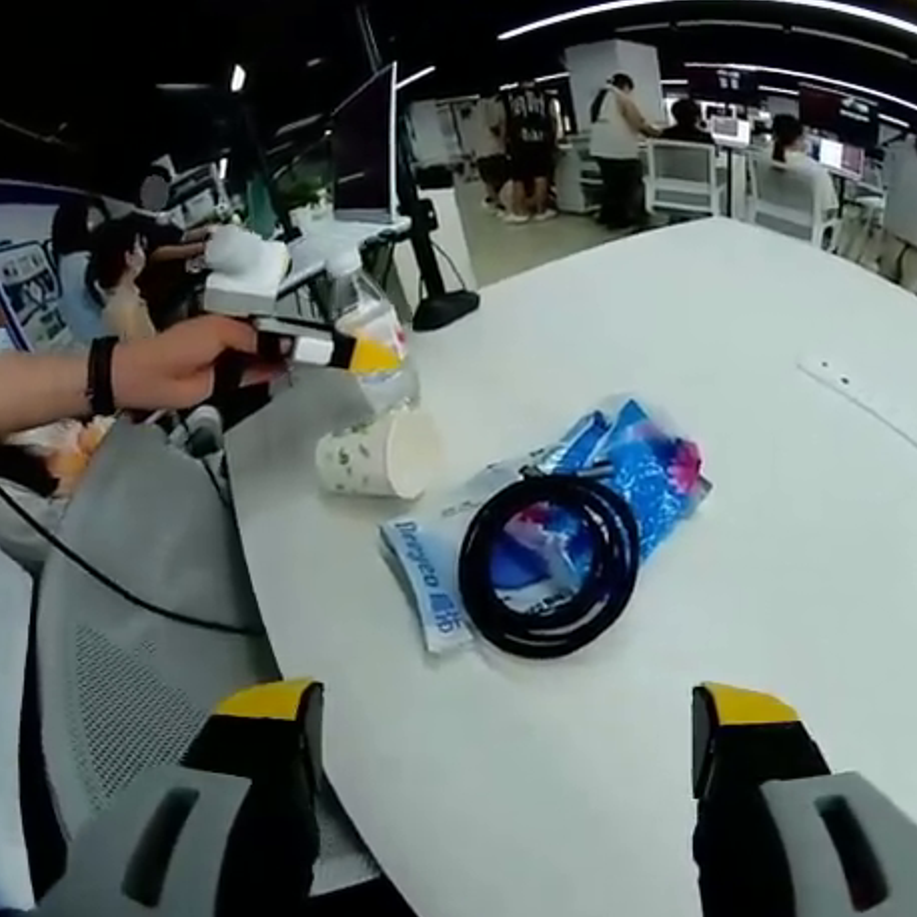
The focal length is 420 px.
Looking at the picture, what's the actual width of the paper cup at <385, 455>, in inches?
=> I'd say 2.3 inches.
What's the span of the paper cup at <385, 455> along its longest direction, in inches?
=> Around 4.1 inches, longest side.
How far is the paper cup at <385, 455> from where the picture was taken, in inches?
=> 11.9 inches or so.
